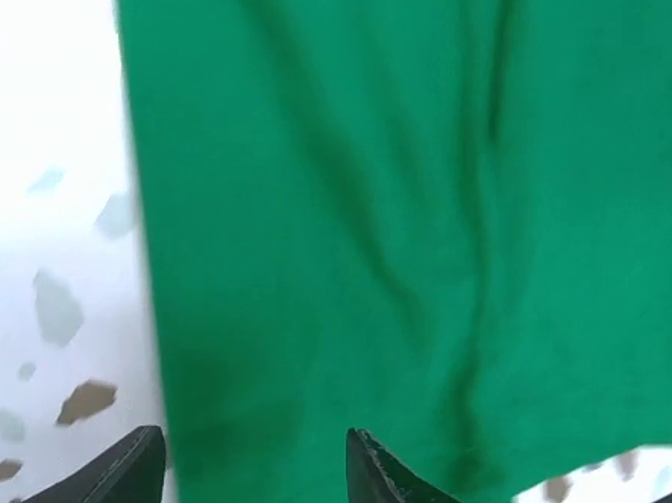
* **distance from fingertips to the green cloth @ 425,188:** 105 mm.
